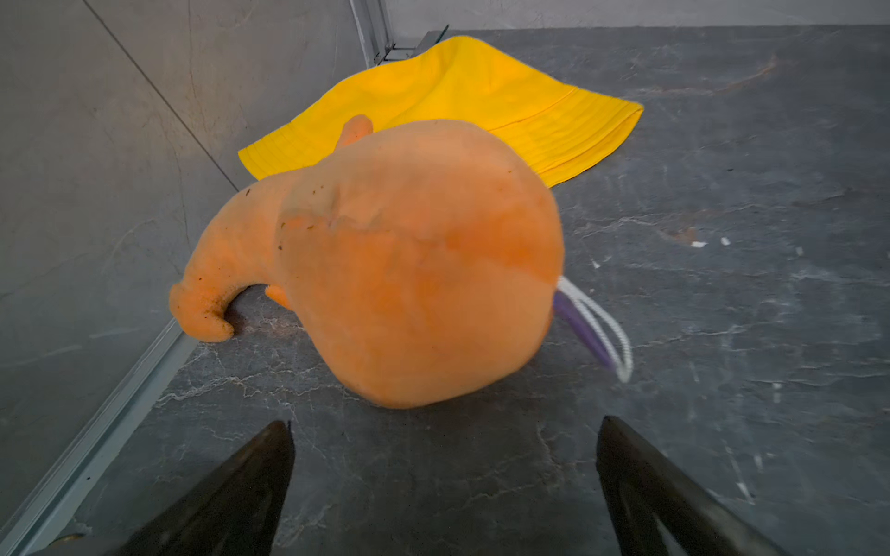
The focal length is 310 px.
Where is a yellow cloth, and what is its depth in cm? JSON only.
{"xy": [458, 95], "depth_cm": 23.8}
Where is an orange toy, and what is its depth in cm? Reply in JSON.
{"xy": [410, 270], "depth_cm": 9.1}
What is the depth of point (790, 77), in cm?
24.4
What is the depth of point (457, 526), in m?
0.121
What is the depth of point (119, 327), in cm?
20.9
